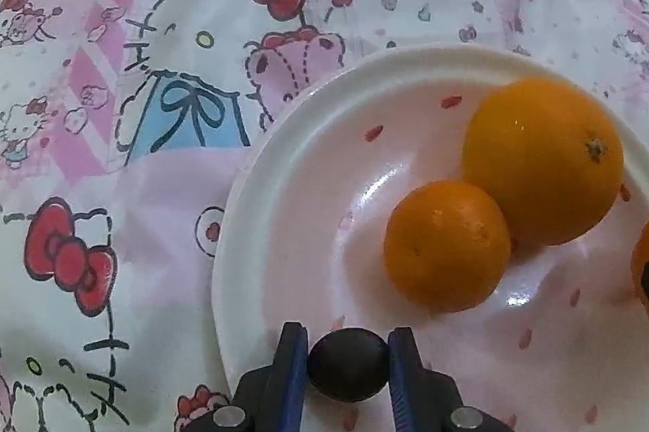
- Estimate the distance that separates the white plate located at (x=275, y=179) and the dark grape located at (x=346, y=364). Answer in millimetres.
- It's about 66 millimeters.
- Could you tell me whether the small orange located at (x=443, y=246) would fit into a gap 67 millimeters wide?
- yes
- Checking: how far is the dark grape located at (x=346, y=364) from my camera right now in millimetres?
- Depth: 113 millimeters.
